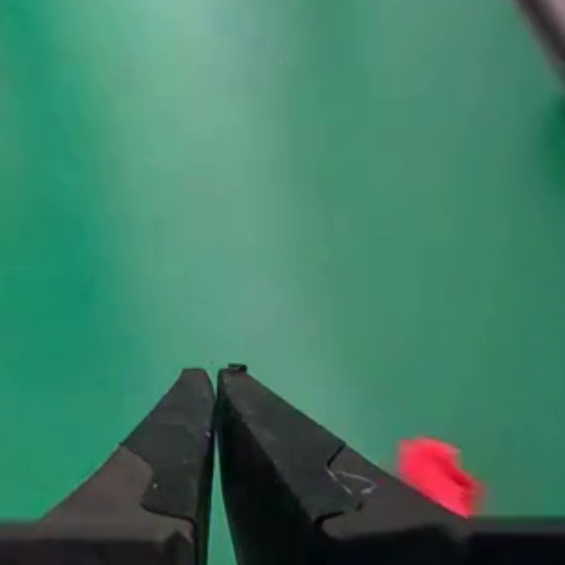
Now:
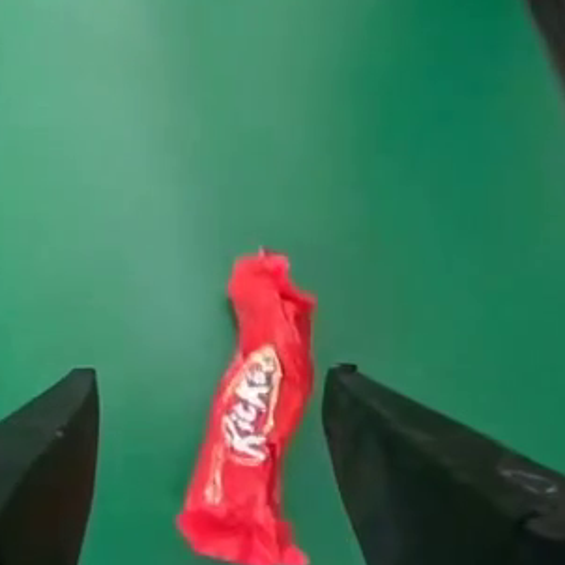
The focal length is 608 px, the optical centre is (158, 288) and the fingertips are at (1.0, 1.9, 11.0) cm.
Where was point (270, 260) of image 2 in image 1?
[436, 445]
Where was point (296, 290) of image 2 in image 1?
[464, 475]
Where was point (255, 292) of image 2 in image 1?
[424, 472]
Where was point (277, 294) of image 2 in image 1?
[446, 474]
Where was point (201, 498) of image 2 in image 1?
out of view
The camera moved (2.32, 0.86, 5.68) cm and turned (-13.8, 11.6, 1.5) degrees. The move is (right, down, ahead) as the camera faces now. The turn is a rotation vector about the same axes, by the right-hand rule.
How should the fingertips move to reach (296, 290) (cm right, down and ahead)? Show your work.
Match in image 1: (464, 475)
Lens distortion: small, but the point shifts too little to triangulate reliably
Depth by eye ≈ 18.5 cm
Right of the camera = (x - centre x) * depth / focal length = (296 - 158) * 18.5 / 608 = 4.2 cm
Down from the camera = (y - centre y) * depth / focal length = (290 - 288) * 18.5 / 608 = 0.1 cm
From the fingertips = (right, down, depth) - fingertips = (4.2, 0.1, 18.5) - (1.0, 1.9, 11.0) = (3.2, -1.8, 7.5) cm
Would closing now pinch that exact spot? no
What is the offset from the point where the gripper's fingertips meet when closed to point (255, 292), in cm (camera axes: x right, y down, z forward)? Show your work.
Match in image 1: (424, 472)
Lens distortion: small, but the point shifts too little to triangulate reliably
Depth by eye ≈ 18.7 cm
Right of the camera = (x - centre x) * depth / focal length = (255 - 158) * 18.7 / 608 = 3.0 cm
Down from the camera = (y - centre y) * depth / focal length = (292 - 288) * 18.7 / 608 = 0.1 cm
From the fingertips = (right, down, depth) - fingertips = (3.0, 0.1, 18.7) - (1.0, 1.9, 11.0) = (2.0, -1.8, 7.7) cm
Would closing now pinch that exact spot? no
